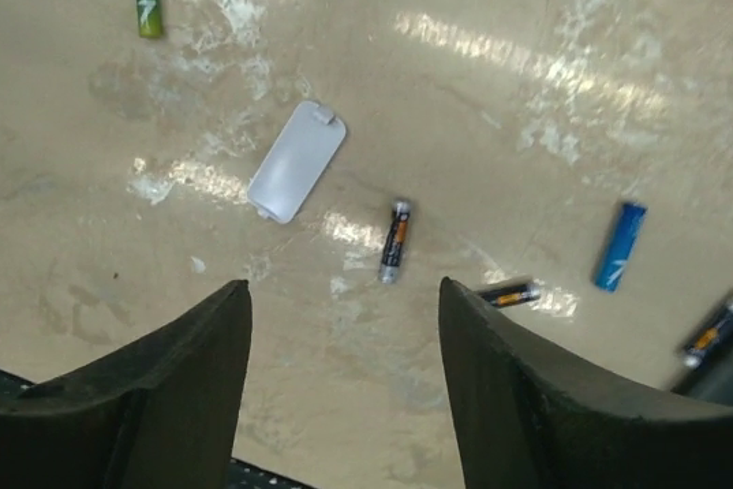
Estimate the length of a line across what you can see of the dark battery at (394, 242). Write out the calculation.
Real size ~ 4.3 cm
Opposite edges: (386, 283), (404, 199)
Size in pixels = sqrt((404 - 386)**2 + (283 - 199)**2) = 86 px
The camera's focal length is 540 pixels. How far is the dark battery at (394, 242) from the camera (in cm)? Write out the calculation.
Depth = focal length * real size / size in pixels = 540 * 4.3 / 86 = 27.0 cm
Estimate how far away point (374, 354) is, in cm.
28.7
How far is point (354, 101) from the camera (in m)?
0.26
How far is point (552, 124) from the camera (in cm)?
24.9
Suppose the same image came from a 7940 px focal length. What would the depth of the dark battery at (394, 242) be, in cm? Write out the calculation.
Depth = focal length * real size / size in pixels = 7940 * 4.3 / 86 = 397.0 cm
